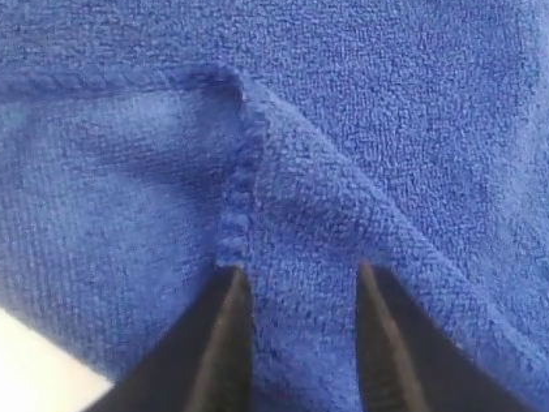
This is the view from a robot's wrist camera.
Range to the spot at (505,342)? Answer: Looks like 15.4cm.
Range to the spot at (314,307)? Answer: Looks like 13.8cm.
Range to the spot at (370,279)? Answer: Looks like 11.2cm.
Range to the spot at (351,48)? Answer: Looks like 15.4cm.
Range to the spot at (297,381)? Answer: Looks like 13.3cm.
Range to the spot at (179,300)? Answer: Looks like 12.8cm.
